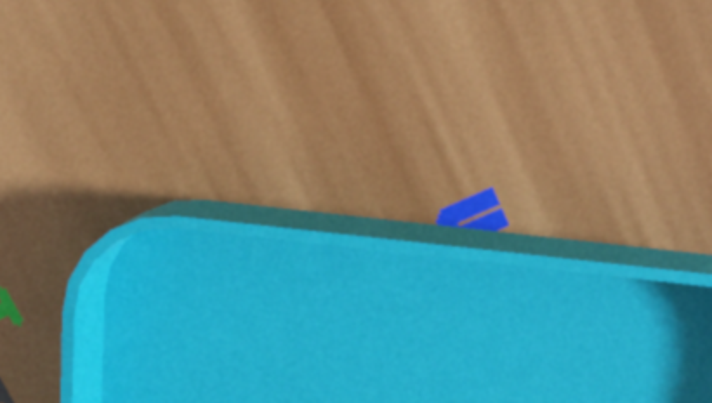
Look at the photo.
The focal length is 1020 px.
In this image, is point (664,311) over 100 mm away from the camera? Yes
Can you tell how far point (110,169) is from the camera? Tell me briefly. The depth is 198 mm.
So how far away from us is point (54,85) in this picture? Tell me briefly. Depth: 197 mm.
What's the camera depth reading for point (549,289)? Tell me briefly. Somewhere near 189 mm.
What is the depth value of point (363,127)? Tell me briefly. 191 mm.
